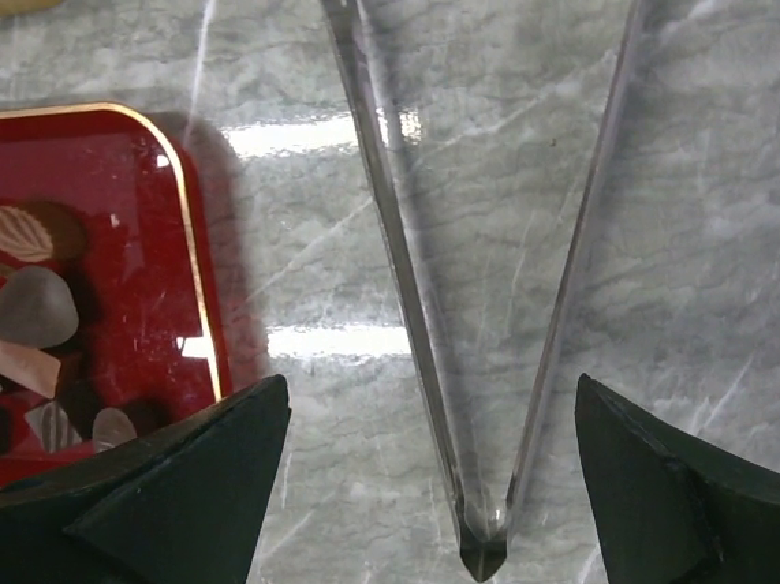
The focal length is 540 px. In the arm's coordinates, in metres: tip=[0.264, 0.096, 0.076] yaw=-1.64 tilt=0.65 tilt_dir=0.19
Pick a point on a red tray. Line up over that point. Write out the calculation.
Red tray: at (99, 157)
Going straight down, the gripper lands at: (468, 328)
Error right in the image ~ -0.154 m
Error up in the image ~ 0.067 m
Image right, in the arm's axes = (cos(yaw), sin(yaw)) = (cos(-1.64), sin(-1.64)) = (-0.069, -0.998)
Image up, in the arm's axes = (-sin(yaw), cos(yaw)) = (0.998, -0.069)
Move = error right * image right + error up * image up = -0.154 * (-0.069, -0.998) + 0.067 * (0.998, -0.069) = (0.077, 0.149) m
New position = tip + move = (0.264, 0.096) + (0.077, 0.149) = (0.341, 0.245) m
Distance to move = sqrt(0.077**2 + 0.149**2) = 0.168 m
Lined up already (within 0.02 m)? 0.168 >= 0.02, so no
